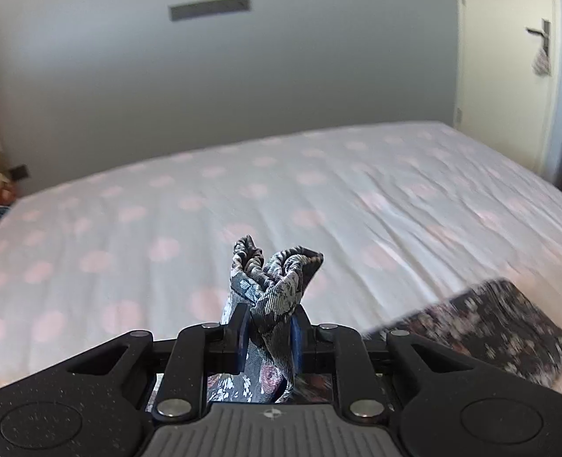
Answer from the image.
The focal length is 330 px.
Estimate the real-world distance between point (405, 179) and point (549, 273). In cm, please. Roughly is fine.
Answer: The distance from point (405, 179) to point (549, 273) is 41 cm.
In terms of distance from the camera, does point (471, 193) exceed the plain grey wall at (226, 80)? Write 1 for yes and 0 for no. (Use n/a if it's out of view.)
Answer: 0
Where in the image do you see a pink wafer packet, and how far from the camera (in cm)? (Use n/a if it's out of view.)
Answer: n/a
